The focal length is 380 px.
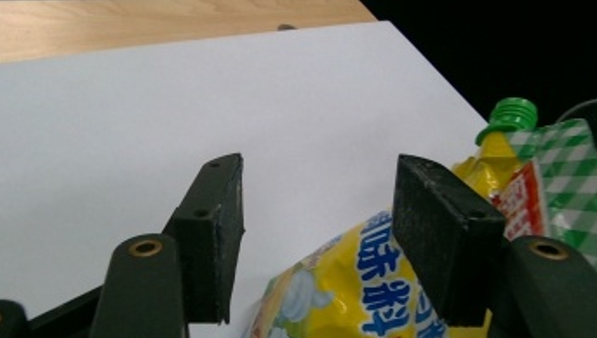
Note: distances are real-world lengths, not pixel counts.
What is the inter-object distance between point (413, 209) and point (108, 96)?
0.888 ft

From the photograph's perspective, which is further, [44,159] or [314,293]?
[44,159]

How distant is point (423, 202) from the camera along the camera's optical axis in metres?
0.09

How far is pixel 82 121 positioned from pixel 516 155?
268 millimetres

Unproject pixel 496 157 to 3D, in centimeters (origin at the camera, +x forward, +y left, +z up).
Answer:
(14.8, -7.6, 0.4)

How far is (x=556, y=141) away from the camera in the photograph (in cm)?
12.6

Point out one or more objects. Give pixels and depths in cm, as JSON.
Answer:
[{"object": "pouch", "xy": [348, 317], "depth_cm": 15.6}]

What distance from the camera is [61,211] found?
22.3 cm

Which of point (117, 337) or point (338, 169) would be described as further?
point (338, 169)

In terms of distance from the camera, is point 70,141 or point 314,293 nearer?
point 314,293

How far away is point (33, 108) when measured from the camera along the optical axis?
9.96 inches

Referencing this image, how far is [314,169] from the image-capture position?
14.08 inches

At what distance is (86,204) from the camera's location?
0.23 meters

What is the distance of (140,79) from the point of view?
1.039 feet

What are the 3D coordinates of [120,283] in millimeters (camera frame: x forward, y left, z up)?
(60, 29, -19)

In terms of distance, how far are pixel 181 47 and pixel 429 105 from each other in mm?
354

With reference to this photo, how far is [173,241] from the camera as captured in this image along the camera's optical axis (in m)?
0.07

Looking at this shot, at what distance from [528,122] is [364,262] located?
88mm
